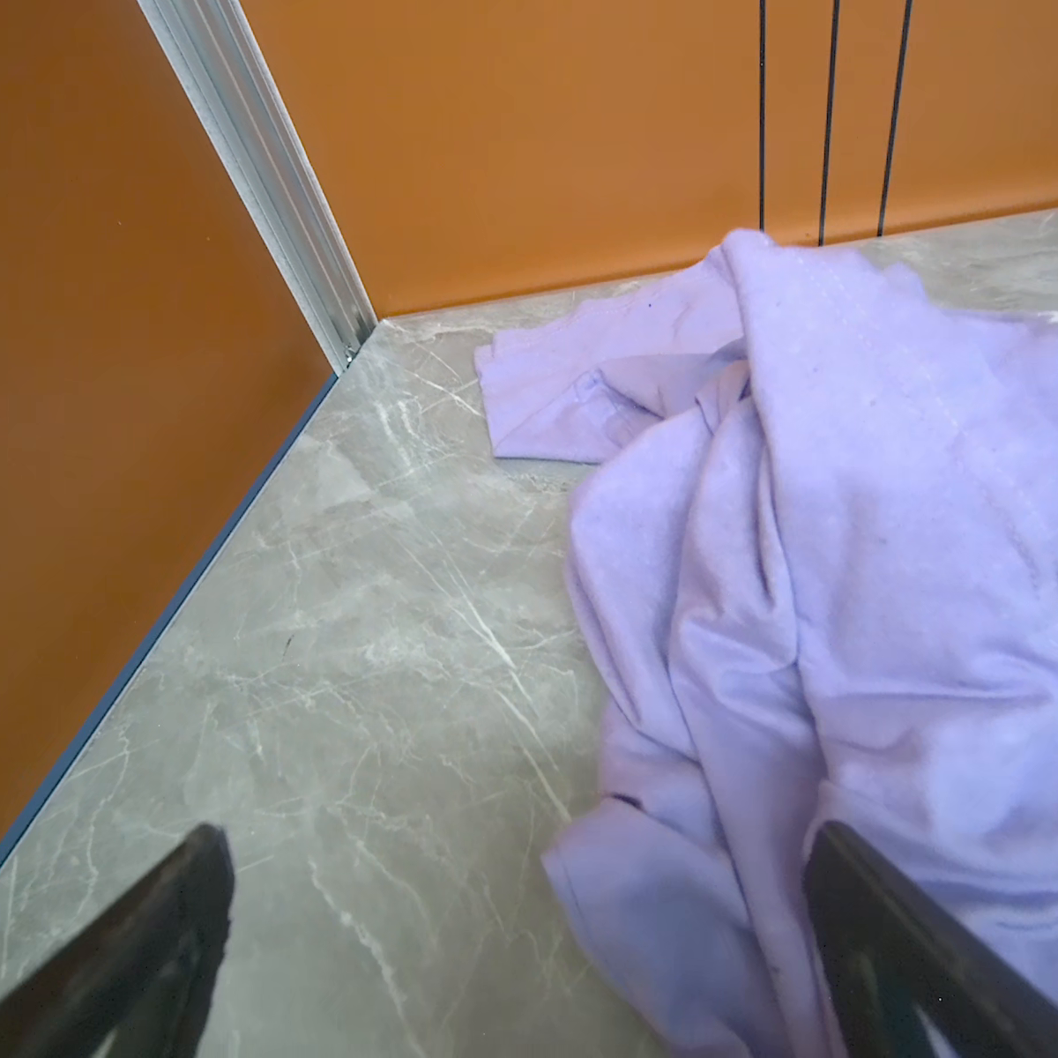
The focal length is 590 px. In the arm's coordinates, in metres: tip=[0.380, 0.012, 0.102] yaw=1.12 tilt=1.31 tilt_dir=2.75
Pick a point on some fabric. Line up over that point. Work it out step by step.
Fabric: at (981, 596)
Where the gripper would land: (589, 971)
Error right in the image: about 0.104 m
Error up in the image: about 0.055 m
Image right, in the arm's axes = (cos(yaw), sin(yaw)) = (cos(1.12), sin(1.12)) = (0.436, 0.900)
Image up, in the arm's axes = (-sin(yaw), cos(yaw)) = (-0.900, 0.436)
Move = error right * image right + error up * image up = 0.104 * (0.436, 0.900) + 0.055 * (-0.900, 0.436) = (-0.004, 0.118) m
Target = tip + move = (0.380, 0.012) + (-0.004, 0.118) = (0.376, 0.130) m
Length of the move = sqrt((-0.004)^2 + 0.118^2) = 0.118 m
Lined up before the move (within 0.02 m)? 0.118 >= 0.02, so no
